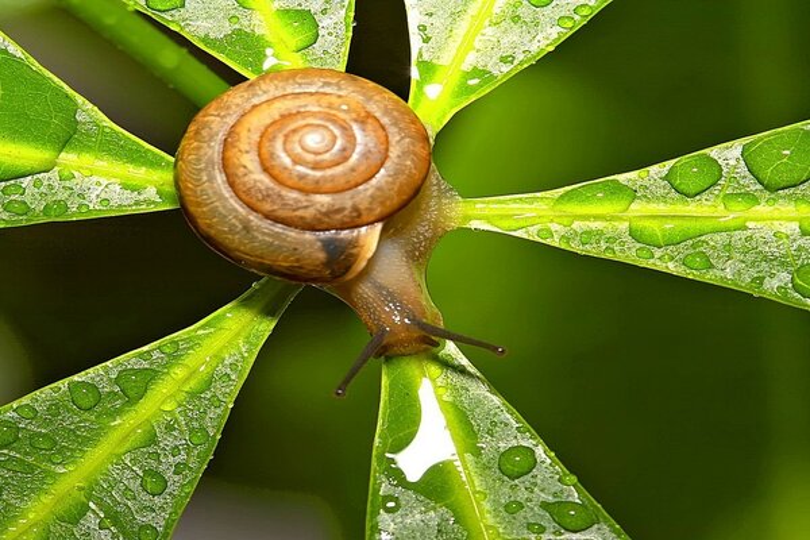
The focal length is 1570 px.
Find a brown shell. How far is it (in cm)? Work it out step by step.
Location: (301, 172)
Endpoints: (180, 199), (428, 142)
Apparent size = √((428 − 180)² + (199 − 142)²) = 254 px
True size ≈ 1.6 cm
Distance = focal length × true size / apparent size = 1570 × 1.6 / 254 = 9.9 cm
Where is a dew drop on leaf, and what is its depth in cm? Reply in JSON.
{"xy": [679, 228], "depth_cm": 9.4}
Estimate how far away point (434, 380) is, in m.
0.097
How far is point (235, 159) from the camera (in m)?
0.098
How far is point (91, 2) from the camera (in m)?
0.113
